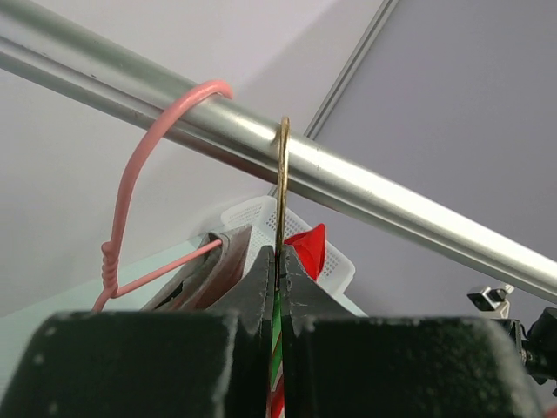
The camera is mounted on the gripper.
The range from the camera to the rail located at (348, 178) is 11.9 cm.
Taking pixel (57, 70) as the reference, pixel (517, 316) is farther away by 77.0 cm.
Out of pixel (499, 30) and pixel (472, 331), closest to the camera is pixel (472, 331).
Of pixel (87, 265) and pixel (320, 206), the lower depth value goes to pixel (87, 265).
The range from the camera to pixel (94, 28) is 34.4 cm.
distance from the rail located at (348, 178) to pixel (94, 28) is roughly 35.8 cm
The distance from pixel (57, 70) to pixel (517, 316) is 106.0 cm.
